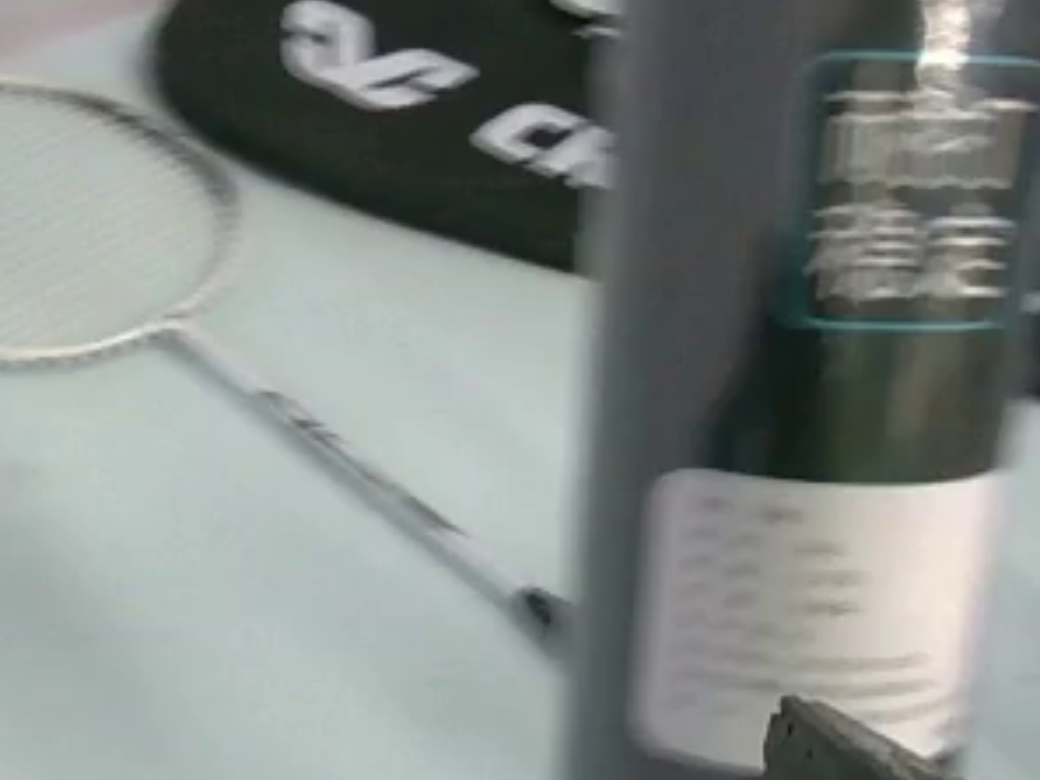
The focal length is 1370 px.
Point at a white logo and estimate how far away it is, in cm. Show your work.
Pixel: (323, 40)
Opposite edges: (286, 26), (435, 96)
Size in the image = √((435 - 286)² + (96 - 26)²) = 165 px
Real size ≈ 10.0 cm
Distance = focal length × real size / size in the image = 1370 × 10.0 / 165 = 83.0 cm
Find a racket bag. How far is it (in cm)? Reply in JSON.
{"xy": [411, 96], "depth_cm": 78.5}
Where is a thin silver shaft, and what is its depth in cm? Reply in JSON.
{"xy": [527, 603], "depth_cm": 56.6}
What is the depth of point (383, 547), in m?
0.584
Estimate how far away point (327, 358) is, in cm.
65.2
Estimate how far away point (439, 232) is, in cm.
72.3
